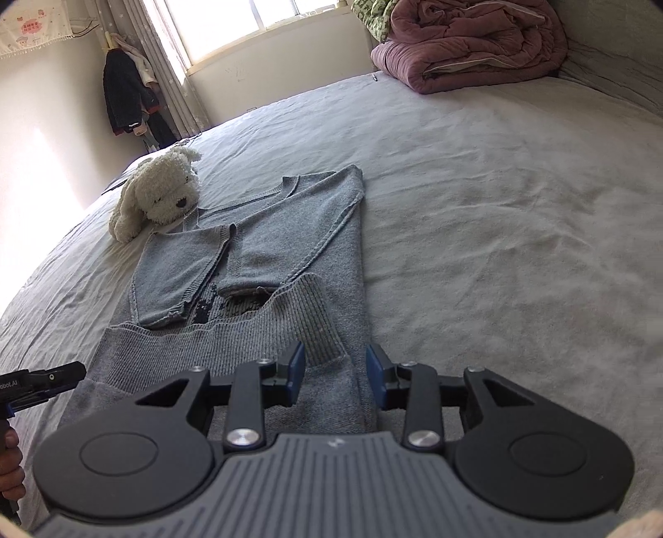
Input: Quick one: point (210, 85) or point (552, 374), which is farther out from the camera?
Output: point (210, 85)
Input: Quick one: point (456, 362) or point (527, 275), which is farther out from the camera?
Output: point (527, 275)
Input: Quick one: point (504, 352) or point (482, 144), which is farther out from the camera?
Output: point (482, 144)
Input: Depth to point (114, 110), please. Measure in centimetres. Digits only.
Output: 165.8
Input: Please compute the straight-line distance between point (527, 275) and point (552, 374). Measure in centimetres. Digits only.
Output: 8.0
